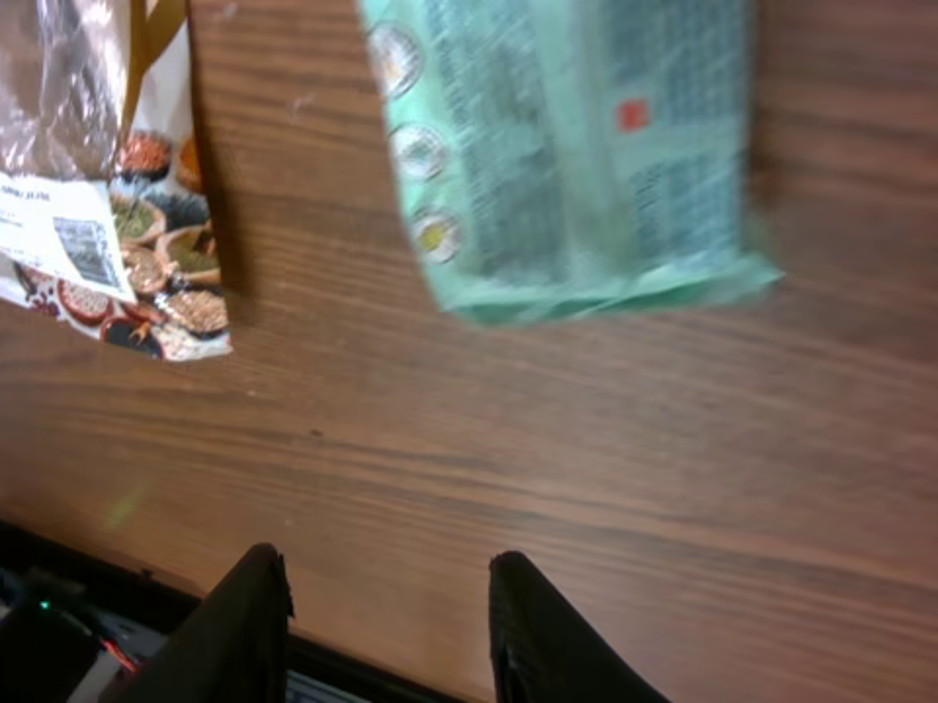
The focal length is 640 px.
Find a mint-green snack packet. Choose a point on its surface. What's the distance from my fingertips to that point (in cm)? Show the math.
Where the fingertips would meet: pixel (403, 581), depth ≈ 9.5 cm
Mint-green snack packet: pixel (569, 100), depth ≈ 11.6 cm
Forward = object depth - fingertip depth = 11.6 - 9.5 = 2.1 cm
Right of the fingertips ≈ 3.0 cm
Down from the fingertips ≈ -8.0 cm
Distance = sqrt(forward^2 + right^2 + down^2) = sqrt(2.1^2 + 3.0^2 + (-8.0)^2) = 8.8 cm
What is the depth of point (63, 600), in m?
0.415
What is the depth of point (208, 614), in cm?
7.1
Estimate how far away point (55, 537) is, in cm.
43.5
